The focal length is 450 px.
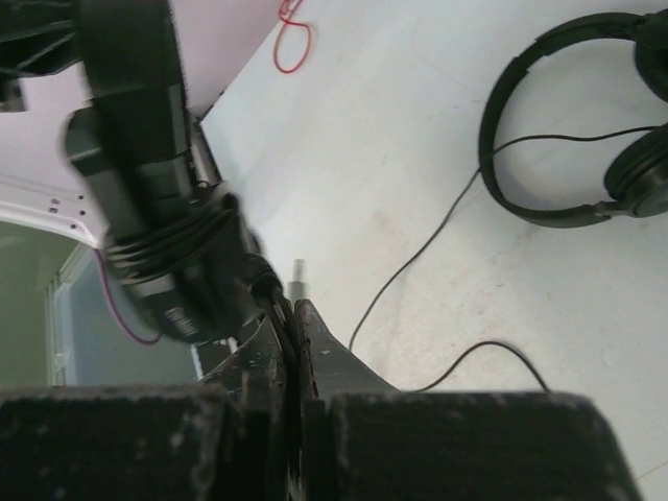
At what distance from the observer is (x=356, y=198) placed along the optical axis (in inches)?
19.39

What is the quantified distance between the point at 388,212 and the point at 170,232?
1.022 feet

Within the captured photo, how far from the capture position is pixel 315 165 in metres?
0.544

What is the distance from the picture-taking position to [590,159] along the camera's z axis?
14.10 inches

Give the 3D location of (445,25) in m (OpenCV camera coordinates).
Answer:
(0.114, -0.233, 0.474)

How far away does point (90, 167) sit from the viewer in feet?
0.508

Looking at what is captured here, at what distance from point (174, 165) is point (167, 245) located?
1.27 inches

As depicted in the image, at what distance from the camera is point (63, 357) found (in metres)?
0.864

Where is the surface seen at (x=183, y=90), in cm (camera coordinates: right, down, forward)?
(-5.8, -6.1, 16.8)

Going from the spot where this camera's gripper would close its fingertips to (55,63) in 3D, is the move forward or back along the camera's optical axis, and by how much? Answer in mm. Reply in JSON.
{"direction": "forward", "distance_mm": 68}

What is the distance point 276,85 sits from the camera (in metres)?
0.633

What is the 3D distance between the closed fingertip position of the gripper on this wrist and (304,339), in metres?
0.047

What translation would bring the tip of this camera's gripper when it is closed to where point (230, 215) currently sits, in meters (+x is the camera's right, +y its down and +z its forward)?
(-0.032, -0.033, 0.045)

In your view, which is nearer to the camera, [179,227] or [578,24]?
[179,227]

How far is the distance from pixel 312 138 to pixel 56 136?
0.477 metres

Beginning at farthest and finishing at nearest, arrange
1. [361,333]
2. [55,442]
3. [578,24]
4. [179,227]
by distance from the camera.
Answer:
[361,333] > [578,24] > [179,227] > [55,442]

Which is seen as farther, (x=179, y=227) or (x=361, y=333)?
(x=361, y=333)

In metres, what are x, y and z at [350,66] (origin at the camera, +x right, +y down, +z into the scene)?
(0.019, -0.224, 0.548)

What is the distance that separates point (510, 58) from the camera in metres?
0.419

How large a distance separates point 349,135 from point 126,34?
0.383 metres

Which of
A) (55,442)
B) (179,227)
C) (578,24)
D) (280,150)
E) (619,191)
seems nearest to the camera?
(55,442)

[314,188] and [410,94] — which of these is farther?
[314,188]

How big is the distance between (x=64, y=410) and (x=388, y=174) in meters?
0.457

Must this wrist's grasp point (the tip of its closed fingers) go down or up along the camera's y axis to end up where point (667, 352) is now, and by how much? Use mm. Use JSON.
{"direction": "down", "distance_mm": 47}

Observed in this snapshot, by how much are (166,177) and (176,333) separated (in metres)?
0.072

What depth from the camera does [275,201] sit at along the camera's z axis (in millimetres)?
576

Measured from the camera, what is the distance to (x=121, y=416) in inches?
1.24
